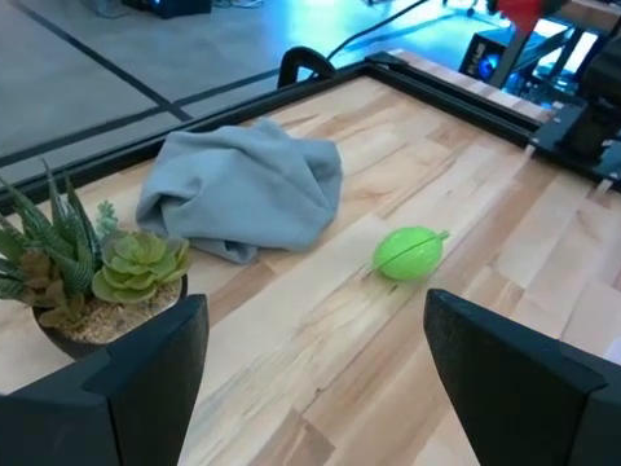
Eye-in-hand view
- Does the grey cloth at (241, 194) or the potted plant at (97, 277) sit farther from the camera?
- the grey cloth
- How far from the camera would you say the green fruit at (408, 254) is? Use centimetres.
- roughly 38.7 centimetres
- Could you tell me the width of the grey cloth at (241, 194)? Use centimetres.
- roughly 19.9 centimetres
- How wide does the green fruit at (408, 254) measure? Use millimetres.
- roughly 57 millimetres
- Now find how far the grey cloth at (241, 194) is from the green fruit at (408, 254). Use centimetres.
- roughly 16.4 centimetres
